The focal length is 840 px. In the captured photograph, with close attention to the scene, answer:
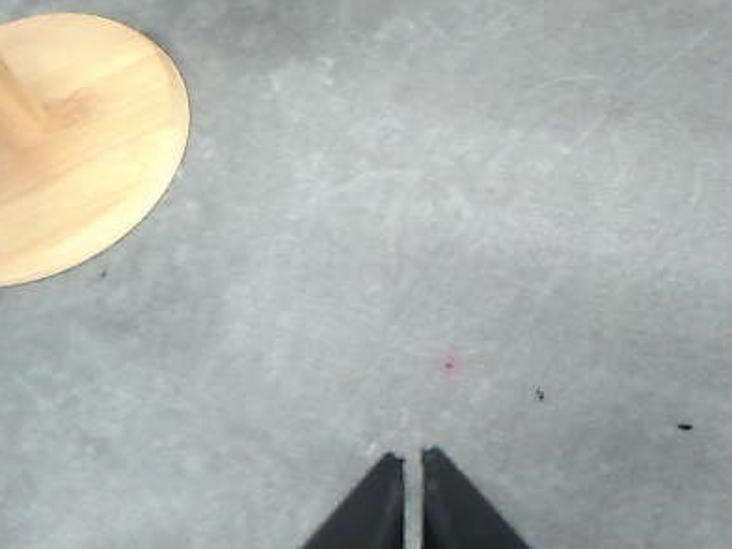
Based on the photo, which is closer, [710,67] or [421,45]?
[710,67]

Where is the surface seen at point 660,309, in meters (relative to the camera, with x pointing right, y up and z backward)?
(0.115, -0.014, -0.324)

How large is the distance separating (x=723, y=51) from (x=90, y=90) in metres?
0.29

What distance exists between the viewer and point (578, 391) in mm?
314

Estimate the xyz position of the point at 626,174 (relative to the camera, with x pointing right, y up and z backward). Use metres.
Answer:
(0.111, 0.043, -0.353)

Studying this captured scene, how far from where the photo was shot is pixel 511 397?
318mm

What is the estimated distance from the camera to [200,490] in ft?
1.06

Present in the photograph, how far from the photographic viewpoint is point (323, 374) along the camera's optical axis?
0.34 m

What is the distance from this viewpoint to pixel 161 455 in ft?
1.09

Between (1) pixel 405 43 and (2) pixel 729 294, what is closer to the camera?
(2) pixel 729 294

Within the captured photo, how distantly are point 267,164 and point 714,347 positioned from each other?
206mm

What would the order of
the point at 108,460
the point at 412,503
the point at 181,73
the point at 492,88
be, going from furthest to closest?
the point at 181,73 → the point at 492,88 → the point at 108,460 → the point at 412,503

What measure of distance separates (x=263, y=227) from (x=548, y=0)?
0.578ft

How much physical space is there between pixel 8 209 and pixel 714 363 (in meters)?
0.30

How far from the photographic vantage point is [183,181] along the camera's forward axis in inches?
15.35

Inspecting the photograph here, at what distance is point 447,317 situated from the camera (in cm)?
33.7

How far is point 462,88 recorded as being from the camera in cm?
38.8

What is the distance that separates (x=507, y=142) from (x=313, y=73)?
102 mm

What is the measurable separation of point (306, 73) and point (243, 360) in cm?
14.7

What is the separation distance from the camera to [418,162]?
1.224ft

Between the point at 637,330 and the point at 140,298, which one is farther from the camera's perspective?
the point at 140,298

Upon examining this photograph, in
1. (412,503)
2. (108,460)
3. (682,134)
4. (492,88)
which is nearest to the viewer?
(412,503)

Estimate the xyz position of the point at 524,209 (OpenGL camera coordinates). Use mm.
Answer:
(67, 28, -353)
